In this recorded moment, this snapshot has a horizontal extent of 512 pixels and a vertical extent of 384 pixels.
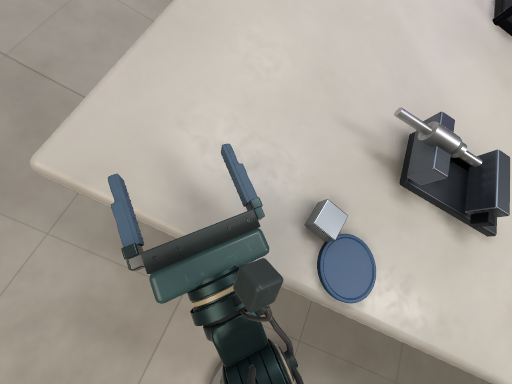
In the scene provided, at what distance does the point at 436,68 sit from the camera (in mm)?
569

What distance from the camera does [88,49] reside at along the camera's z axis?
1.143m

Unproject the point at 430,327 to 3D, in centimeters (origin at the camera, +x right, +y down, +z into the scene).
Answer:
(29.4, 22.9, 38.2)

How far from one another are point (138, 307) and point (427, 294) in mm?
1005

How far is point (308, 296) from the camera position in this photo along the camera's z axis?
34.4 cm

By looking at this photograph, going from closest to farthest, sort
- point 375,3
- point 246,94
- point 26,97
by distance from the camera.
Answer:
point 246,94, point 375,3, point 26,97

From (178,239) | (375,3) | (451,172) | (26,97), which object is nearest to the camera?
(178,239)

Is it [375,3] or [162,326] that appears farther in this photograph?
[162,326]

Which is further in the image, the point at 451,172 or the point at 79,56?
the point at 79,56

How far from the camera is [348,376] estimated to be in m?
1.116

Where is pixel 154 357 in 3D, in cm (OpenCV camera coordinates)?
(-41.1, 66.9, 91.6)

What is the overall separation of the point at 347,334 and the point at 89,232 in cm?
131.9

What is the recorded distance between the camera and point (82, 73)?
1.106 metres

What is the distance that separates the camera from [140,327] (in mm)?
927

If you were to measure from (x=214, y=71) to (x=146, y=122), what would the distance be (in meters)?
0.146

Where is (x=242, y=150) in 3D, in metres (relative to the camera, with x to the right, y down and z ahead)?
(-0.022, -0.066, 0.363)

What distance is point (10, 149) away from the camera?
0.948 meters

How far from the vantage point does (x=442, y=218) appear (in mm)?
451

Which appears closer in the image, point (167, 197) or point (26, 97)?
point (167, 197)

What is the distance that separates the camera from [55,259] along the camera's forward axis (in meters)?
0.902

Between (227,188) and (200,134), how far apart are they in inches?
3.70

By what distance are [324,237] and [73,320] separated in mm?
1053

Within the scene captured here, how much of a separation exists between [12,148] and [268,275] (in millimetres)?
1327
